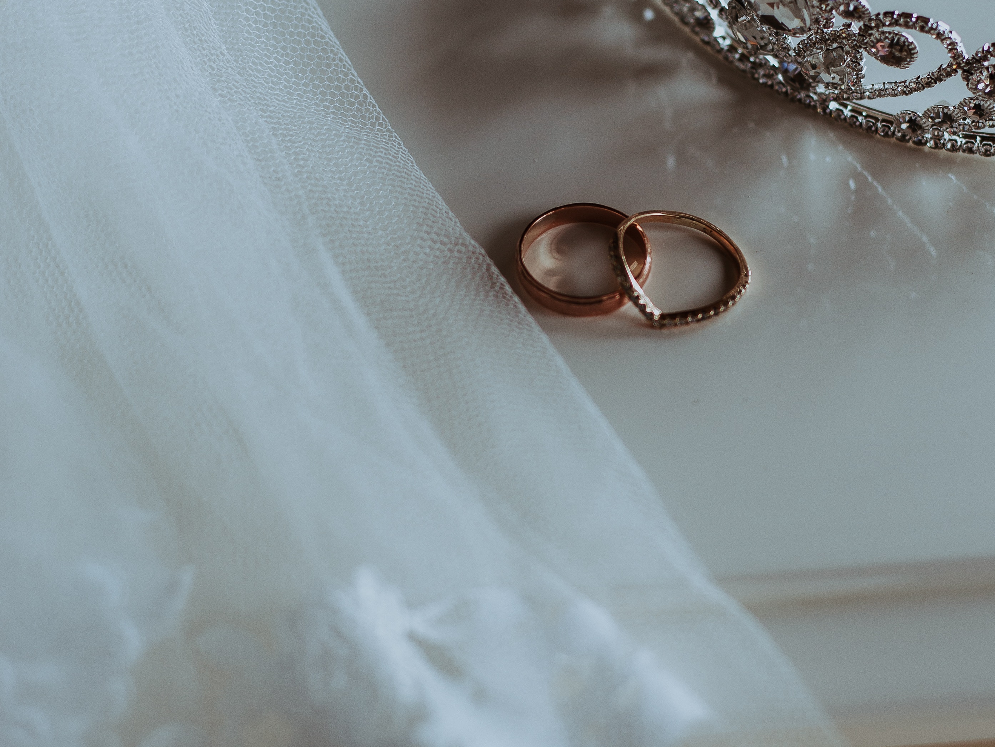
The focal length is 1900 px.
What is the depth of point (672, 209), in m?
0.294
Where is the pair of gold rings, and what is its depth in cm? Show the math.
Pixel: (628, 263)
Edge pixels: (516, 253), (749, 275)
Apparent size = √((749 − 516)² + (275 − 253)²) = 234 px
True size ≈ 3.4 cm
Depth = focal length × true size ÷ apparent size = 1900 × 3.4 ÷ 234 = 27.6 cm
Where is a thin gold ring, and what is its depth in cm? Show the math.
Pixel: (635, 277)
Edge pixels: (612, 241), (745, 294)
Apparent size = √((745 − 612)² + (294 − 241)²) = 143 px
True size ≈ 2.1 cm
Depth = focal length × true size ÷ apparent size = 1900 × 2.1 ÷ 143 = 27.9 cm
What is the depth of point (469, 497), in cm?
24.0
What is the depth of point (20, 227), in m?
0.248
